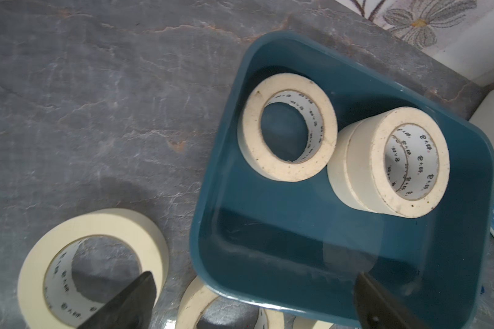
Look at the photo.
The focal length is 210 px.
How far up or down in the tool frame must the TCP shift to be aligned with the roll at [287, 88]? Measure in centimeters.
5.8 centimeters up.

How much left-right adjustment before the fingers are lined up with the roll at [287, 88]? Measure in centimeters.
4.0 centimeters right.

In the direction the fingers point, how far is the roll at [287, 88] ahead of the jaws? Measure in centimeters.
18.2 centimeters.

